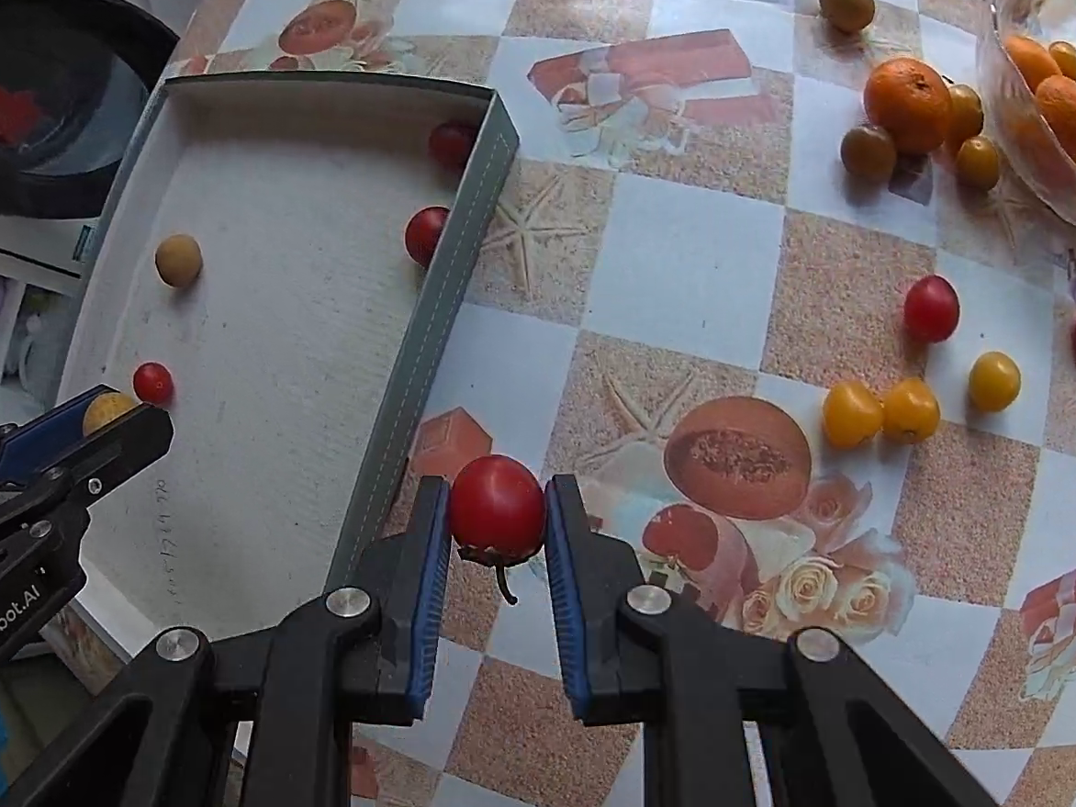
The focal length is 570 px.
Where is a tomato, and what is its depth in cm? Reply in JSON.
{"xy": [497, 502], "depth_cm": 11.2}
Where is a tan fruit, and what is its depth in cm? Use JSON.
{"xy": [109, 410], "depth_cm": 15.9}
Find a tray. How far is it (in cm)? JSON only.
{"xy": [453, 240], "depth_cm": 19.3}
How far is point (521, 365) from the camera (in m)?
0.207
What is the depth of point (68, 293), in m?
0.835
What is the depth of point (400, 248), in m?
0.226
